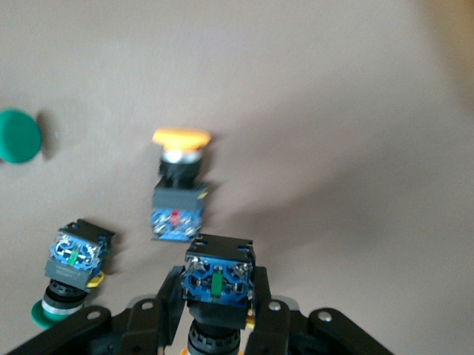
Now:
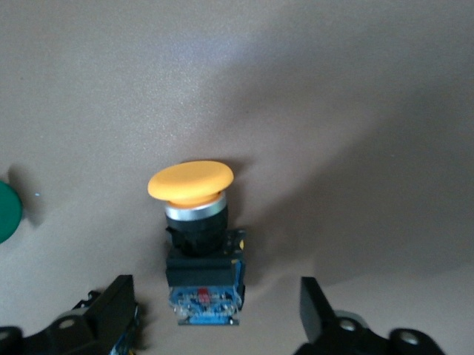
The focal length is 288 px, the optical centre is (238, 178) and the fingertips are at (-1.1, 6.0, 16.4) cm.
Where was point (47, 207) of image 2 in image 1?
[60, 146]
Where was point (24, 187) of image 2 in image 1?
[46, 127]
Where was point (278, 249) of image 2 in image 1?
[227, 203]
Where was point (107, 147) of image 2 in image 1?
[122, 109]
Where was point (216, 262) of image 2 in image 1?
[188, 193]
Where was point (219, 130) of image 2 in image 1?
[205, 111]
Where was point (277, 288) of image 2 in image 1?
[222, 231]
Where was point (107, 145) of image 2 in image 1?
[122, 107]
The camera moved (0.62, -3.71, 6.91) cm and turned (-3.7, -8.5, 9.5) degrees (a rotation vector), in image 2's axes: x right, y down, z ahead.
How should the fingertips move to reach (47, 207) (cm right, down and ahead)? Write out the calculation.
Match in image 1: (60, 146)
Lens distortion: small
With the camera's turn undone = (60, 146) rotated by (3.7, 8.5, -9.5) degrees = (109, 155)
Disparity in x = 109 − 47 = 62 px
Pixels from centre = 109 − 238 = -129 px
Depth = (focal length × move right − pixels from centre × move ahead) ÷ disparity = (288 × 0.62 − (-129) × 6.91) ÷ 62 = (178.56 − (-891.39)) ÷ 62 = 1069.95 ÷ 62 = 17.3 cm
Right of the camera ≈ -11.7 cm
Down from the camera ≈ 1.8 cm
Offset = (right, down, depth) − fingertips = (-11.7, 1.8, 17.3) − (-1.1, 6.0, 16.4) = (-10.6, -4.2, 0.9) cm
Between the fingers? no
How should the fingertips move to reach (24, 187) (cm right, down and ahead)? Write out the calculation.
Match in image 1: (46, 127)
Lens distortion: small
With the camera's turn undone = (46, 127) rotated by (3.7, 8.5, -9.5) degrees = (94, 140)
Disparity in x = 94 − 24 = 70 px
Pixels from centre = 94 − 238 = -144 px
Depth = (focal length × move right − pixels from centre × move ahead) ÷ disparity = (288 × 0.62 − (-144) × 6.91) ÷ 70 = (178.56 − (-995.04)) ÷ 70 = 1173.6 ÷ 70 = 16.8 cm
Right of the camera ≈ -12.7 cm
Down from the camera ≈ 0.5 cm
Offset = (right, down, depth) − fingertips = (-12.7, 0.5, 16.8) − (-1.1, 6.0, 16.4) = (-11.6, -5.5, 0.4) cm
Between the fingers? no
